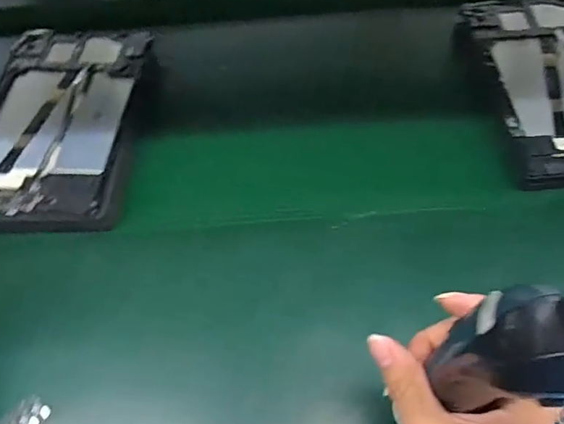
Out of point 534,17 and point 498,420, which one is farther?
point 534,17

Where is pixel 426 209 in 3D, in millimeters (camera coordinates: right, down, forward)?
(137, -2, 444)

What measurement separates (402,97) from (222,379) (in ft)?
1.315

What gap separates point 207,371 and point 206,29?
0.430 metres

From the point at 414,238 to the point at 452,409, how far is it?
0.250 meters

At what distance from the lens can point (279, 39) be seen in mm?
652

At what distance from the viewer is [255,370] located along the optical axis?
1.558ft

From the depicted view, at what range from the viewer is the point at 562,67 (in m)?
0.491

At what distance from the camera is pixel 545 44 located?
1.662 ft

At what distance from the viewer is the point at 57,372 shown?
0.428 m

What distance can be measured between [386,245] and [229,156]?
7.45 inches

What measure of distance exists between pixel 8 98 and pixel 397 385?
1.595 ft

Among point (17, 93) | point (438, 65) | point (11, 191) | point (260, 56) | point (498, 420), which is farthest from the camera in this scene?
point (260, 56)

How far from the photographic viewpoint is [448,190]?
17.76 inches

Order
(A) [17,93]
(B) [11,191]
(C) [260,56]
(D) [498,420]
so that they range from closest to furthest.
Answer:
(D) [498,420], (B) [11,191], (A) [17,93], (C) [260,56]

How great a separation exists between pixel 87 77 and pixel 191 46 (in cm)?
15.7

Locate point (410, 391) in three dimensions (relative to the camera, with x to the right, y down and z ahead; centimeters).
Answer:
(6.3, 8.7, 22.4)

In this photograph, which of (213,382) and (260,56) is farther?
(260,56)

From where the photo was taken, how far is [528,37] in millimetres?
512

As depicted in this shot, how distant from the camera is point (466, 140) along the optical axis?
1.506ft

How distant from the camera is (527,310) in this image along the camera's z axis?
15.2 cm

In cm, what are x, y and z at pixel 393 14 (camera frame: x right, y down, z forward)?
(14.2, -24.6, 61.4)

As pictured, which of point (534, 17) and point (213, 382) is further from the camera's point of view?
point (534, 17)
